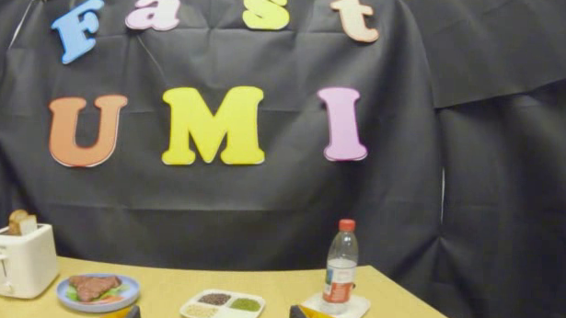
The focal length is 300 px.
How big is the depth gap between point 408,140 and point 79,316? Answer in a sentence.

The distance from the camera to point 408,140 exceeds that to point 79,316 by 0.666 m.

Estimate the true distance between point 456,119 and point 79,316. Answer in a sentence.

Taking depth into account, point 456,119 and point 79,316 are 1.337 m apart.

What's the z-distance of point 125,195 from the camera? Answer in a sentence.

The range from the camera to point 125,195 is 0.892 m.

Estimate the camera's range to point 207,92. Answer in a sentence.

Point 207,92 has a depth from the camera of 0.996 m.

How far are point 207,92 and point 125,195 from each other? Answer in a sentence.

The direct distance between point 207,92 and point 125,195 works out to 0.500 m.

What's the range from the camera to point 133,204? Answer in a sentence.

The distance between the lens and point 133,204 is 0.894 m.

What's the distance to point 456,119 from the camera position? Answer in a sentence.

The depth at point 456,119 is 0.995 m.

